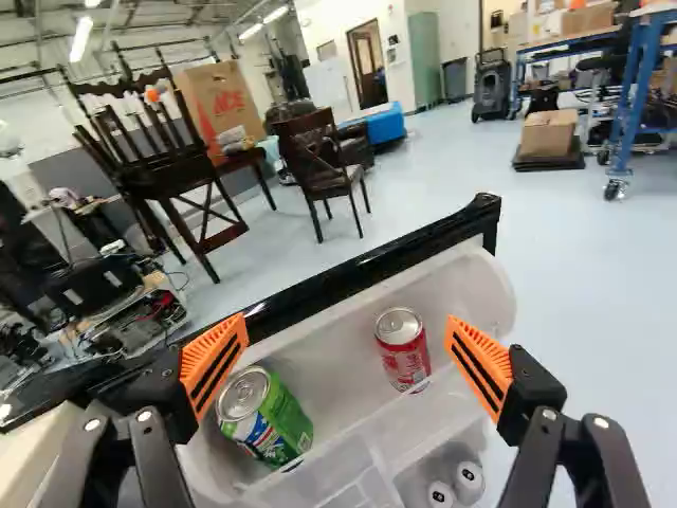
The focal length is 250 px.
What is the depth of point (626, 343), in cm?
89.3
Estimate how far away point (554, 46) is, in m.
2.678
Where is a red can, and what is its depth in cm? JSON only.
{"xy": [405, 355], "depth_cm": 26.9}
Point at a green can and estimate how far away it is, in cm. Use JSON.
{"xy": [277, 423], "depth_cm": 23.8}
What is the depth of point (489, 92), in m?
3.540
